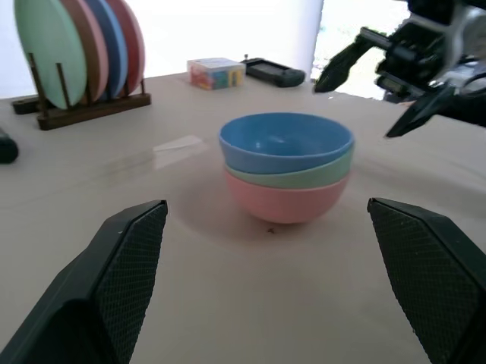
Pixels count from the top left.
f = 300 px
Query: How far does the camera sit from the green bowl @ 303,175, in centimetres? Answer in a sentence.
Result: The green bowl @ 303,175 has a depth from the camera of 24.6 cm.
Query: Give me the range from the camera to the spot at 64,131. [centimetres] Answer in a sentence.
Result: The distance between the lens and the spot at 64,131 is 46.2 cm.
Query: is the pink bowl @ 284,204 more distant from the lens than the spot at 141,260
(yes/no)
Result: yes
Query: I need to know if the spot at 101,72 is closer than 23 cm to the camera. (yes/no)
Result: no
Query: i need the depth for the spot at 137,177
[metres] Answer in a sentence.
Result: The distance from the camera to the spot at 137,177 is 0.367 m.
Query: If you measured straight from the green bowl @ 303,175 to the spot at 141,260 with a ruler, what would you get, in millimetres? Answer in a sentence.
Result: In the real scene, the green bowl @ 303,175 and the spot at 141,260 are separated by 187 mm, point to point.
